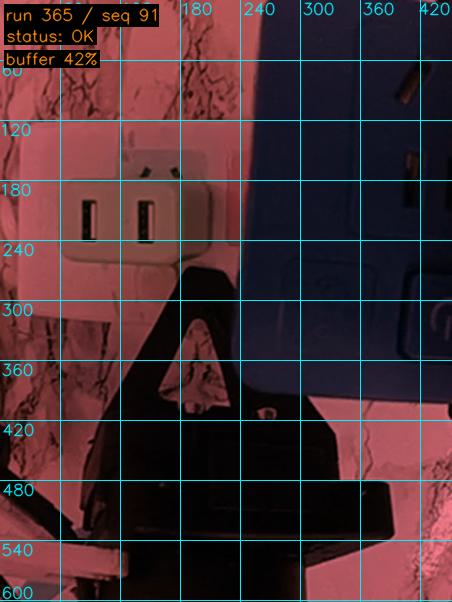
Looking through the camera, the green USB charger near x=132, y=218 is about 16.7 centimeters away.
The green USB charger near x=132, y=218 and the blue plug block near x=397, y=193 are 10.5 centimeters apart.
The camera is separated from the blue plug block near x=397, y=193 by 7.6 centimeters.
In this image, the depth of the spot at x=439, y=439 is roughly 23.9 centimeters.
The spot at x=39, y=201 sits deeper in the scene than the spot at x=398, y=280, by 14.1 centimeters.
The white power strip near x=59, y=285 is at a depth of 22.3 centimeters.
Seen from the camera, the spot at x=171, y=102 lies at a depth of 23.4 centimeters.
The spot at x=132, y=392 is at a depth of 15.6 centimeters.
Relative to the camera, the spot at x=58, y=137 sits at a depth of 21.3 centimeters.
